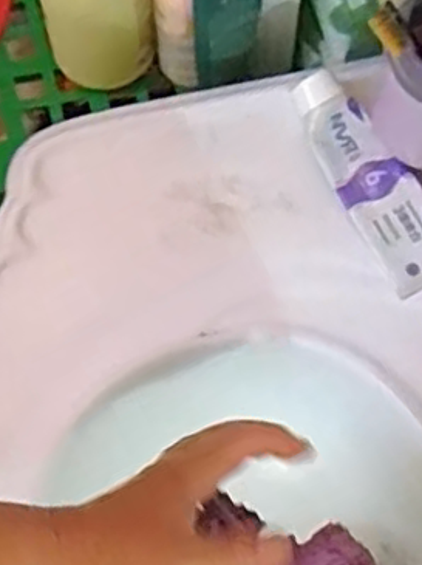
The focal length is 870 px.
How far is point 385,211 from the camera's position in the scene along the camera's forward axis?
24.73 inches

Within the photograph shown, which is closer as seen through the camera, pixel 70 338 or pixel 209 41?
pixel 70 338

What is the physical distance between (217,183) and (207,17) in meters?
0.118

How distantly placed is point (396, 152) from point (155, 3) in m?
0.225

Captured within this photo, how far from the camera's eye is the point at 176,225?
631mm

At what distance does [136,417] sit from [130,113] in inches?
8.81

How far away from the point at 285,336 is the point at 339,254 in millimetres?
69

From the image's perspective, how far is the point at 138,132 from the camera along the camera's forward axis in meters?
0.652

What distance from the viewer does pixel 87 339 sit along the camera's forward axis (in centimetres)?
60.4

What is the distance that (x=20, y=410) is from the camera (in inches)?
23.05

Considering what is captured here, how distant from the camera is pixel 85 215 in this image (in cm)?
63.1

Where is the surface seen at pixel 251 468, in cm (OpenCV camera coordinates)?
(3.0, 13.8, 63.5)

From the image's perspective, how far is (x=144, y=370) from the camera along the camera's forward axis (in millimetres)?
605

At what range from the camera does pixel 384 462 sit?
616mm

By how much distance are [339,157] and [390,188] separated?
0.042 meters

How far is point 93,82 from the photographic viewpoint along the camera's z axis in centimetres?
76.3

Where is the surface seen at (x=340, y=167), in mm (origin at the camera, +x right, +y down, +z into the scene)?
(92, -79, 635)

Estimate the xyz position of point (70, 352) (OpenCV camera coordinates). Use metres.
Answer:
(-0.097, 0.049, 0.600)

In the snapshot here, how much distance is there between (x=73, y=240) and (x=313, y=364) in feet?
0.629
